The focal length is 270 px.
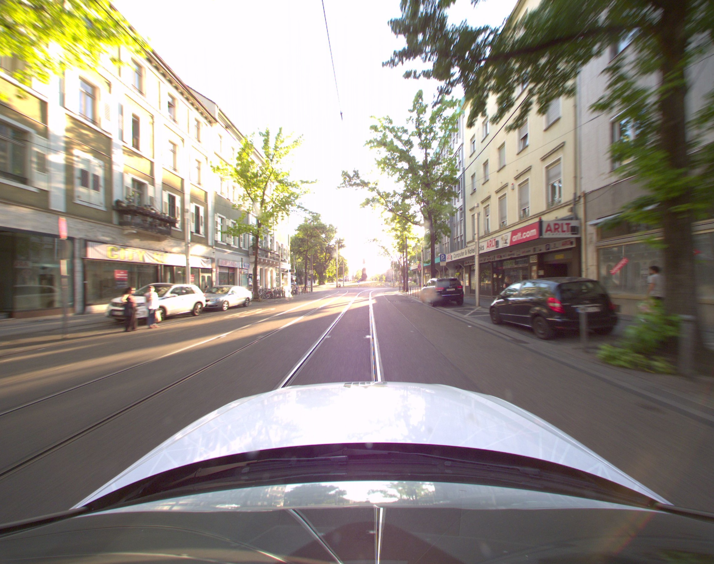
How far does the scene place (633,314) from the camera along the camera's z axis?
488cm

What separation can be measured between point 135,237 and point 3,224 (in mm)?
5506

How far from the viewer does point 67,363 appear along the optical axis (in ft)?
17.8

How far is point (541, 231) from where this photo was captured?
11968mm

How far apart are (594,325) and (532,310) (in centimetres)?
133

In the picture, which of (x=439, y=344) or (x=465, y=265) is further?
(x=465, y=265)

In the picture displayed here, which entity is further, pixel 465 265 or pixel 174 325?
pixel 465 265

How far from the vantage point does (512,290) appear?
869cm

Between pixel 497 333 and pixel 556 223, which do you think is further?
pixel 556 223

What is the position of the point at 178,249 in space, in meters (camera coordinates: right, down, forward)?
(-12.90, -2.13, 18.81)

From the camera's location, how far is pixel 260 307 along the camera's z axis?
17.3 metres

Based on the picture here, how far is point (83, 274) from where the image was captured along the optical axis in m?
12.5

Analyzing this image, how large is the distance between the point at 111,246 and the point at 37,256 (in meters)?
2.54

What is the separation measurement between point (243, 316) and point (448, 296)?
11.4m

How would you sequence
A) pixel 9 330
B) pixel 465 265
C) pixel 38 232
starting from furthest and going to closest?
pixel 465 265, pixel 38 232, pixel 9 330

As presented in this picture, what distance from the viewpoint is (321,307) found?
16.5 metres

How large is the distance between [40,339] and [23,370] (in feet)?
12.5

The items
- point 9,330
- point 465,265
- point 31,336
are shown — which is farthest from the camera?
point 465,265

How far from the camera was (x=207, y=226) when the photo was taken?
22669 millimetres

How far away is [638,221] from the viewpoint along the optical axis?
5079mm

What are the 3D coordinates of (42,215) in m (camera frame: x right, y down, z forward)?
(-13.14, -2.64, 10.99)

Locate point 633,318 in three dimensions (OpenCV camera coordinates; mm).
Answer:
(4951, 678, 4867)

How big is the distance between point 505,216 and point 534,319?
1375 cm
